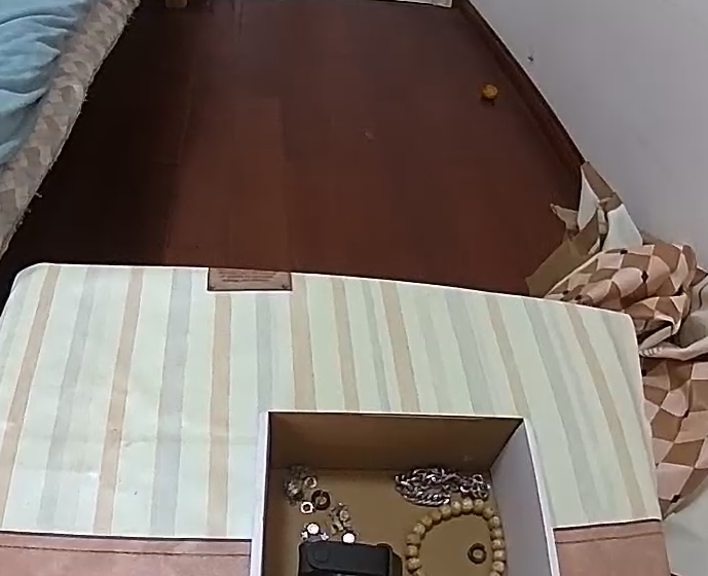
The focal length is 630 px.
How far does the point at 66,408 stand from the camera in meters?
0.445

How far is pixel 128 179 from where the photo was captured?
4.540 ft

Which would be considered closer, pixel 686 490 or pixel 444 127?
pixel 686 490

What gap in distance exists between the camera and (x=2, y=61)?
2.137 feet

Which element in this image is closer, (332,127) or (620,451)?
(620,451)

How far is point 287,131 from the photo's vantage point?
1.588 meters

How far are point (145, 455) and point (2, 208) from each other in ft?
1.278

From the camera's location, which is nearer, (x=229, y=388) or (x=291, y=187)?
(x=229, y=388)

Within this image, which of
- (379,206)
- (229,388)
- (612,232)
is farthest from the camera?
(379,206)

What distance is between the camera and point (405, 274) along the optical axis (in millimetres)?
1263

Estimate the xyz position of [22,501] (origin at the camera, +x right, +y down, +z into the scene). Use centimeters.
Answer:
(-23.5, 14.8, 38.5)

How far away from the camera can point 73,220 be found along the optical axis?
126.8 centimetres

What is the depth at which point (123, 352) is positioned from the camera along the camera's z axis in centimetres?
49.1

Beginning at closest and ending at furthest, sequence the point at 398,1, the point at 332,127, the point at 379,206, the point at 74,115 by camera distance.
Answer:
the point at 74,115, the point at 379,206, the point at 332,127, the point at 398,1

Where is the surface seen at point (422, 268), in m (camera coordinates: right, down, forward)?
(0.140, -0.040, 1.283)

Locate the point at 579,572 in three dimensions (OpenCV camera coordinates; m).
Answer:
(0.173, 0.196, 0.408)

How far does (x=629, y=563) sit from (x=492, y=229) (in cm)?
104.8

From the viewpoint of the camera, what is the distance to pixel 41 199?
1311 millimetres

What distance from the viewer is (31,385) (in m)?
0.455

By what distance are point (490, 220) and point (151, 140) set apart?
2.762 feet

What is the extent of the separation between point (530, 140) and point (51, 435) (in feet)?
5.188

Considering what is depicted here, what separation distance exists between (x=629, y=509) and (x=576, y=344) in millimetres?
166

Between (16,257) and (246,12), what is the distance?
143.1cm
